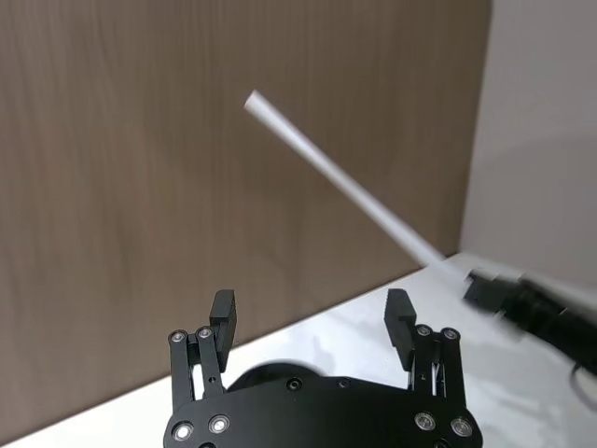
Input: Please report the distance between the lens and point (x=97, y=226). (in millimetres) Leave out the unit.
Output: 295
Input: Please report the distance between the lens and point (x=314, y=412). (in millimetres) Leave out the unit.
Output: 117
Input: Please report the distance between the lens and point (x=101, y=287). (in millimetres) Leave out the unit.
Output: 313
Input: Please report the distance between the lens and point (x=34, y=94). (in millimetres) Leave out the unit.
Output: 243
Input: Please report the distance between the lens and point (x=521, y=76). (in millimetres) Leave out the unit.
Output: 562
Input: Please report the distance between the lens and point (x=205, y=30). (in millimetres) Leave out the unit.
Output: 299
